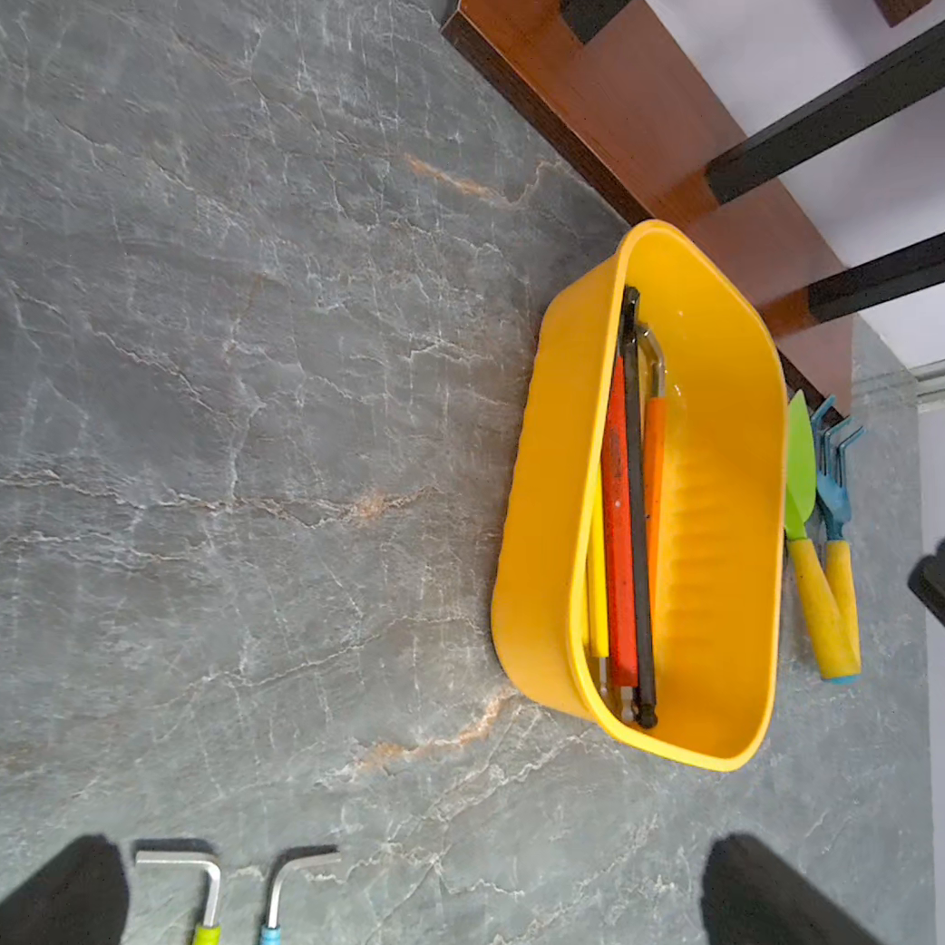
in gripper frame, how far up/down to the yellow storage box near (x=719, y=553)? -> 9.0cm down
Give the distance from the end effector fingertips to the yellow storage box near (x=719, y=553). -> 32.3cm
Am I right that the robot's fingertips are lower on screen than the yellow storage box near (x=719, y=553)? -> yes
